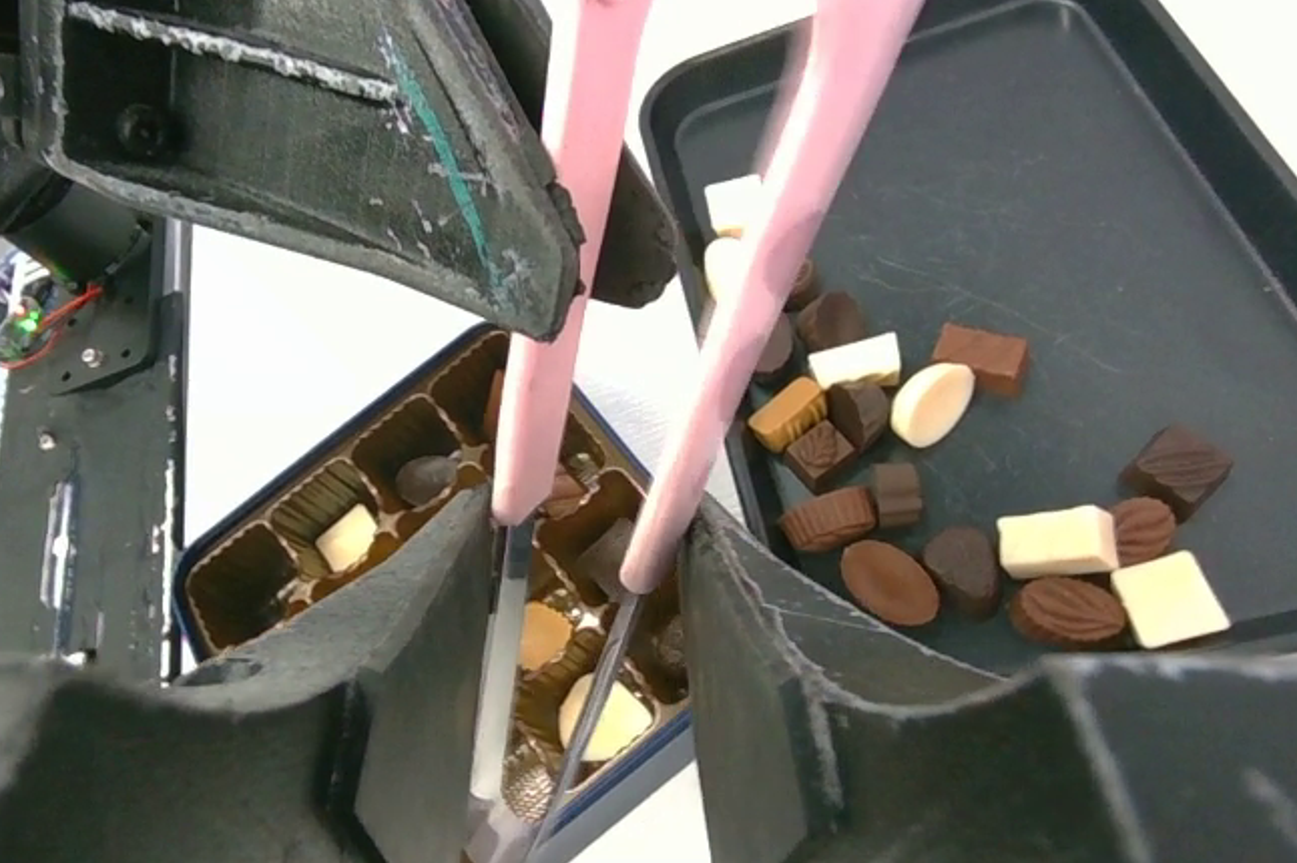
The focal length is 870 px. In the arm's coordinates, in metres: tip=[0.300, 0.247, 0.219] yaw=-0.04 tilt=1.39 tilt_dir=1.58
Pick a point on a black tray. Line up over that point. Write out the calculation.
Black tray: pixel (1073, 209)
Where the gripper would land: (582, 505)
Gap right in the picture ~ 0.167 m
Gap up in the picture ~ 0.202 m
Picture right, in the arm's axes = (cos(yaw), sin(yaw)) = (cos(-0.04), sin(-0.04)) = (0.999, -0.040)
Picture up, in the arm's axes = (-sin(yaw), cos(yaw)) = (0.040, 0.999)
Move = gap right * picture right + gap up * picture up = 0.167 * (0.999, -0.040) + 0.202 * (0.040, 0.999) = (0.175, 0.195) m
Goal = tip + move = (0.300, 0.247) + (0.175, 0.195) = (0.475, 0.442) m
Length of the move = sqrt(0.175**2 + 0.195**2) = 0.262 m
Lined up before moving (within 0.02 m)? 0.262 >= 0.02, so no
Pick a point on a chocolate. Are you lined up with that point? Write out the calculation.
Chocolate: pixel (1179, 470)
Where the gripper would land: (582, 505)
Gap right in the picture ~ 0.168 m
Gap up in the picture ~ 0.071 m
Picture right, in the arm's axes = (cos(yaw), sin(yaw)) = (cos(-0.04), sin(-0.04)) = (0.999, -0.040)
Picture up, in the arm's axes = (-sin(yaw), cos(yaw)) = (0.040, 0.999)
Move = gap right * picture right + gap up * picture up = 0.168 * (0.999, -0.040) + 0.071 * (0.040, 0.999) = (0.171, 0.064) m
Goal = tip + move = (0.300, 0.247) + (0.171, 0.064) = (0.471, 0.311) m
Length of the move = sqrt(0.171**2 + 0.064**2) = 0.183 m
Lined up (within 0.02 m)? 0.183 >= 0.02, so no
